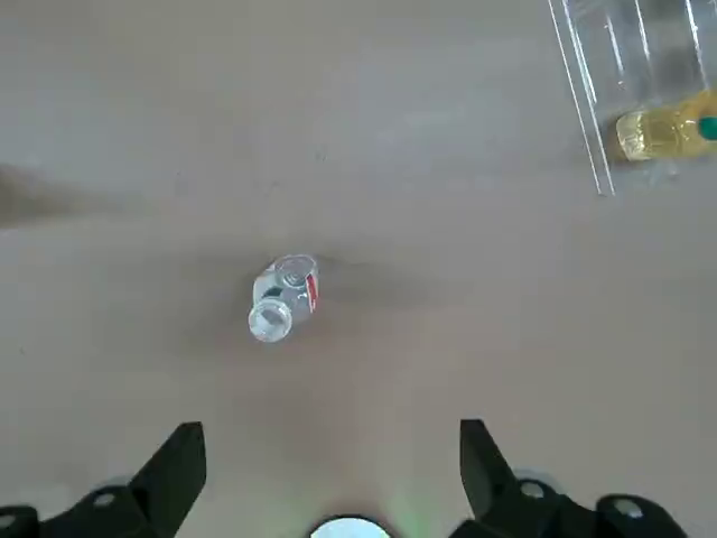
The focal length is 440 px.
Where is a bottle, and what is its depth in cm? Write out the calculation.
Position in the image: (680, 129)
Edge pixels: (664, 107), (678, 156)
Size in pixels = sqrt((678 - 664)^2 + (156 - 107)^2) = 51 px
Real size: about 5.8 cm
Depth = focal length * real size / size in pixels = 440 * 5.8 / 51 = 50.0 cm
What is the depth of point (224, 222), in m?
0.591
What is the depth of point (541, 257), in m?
0.595
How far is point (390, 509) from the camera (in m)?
0.685
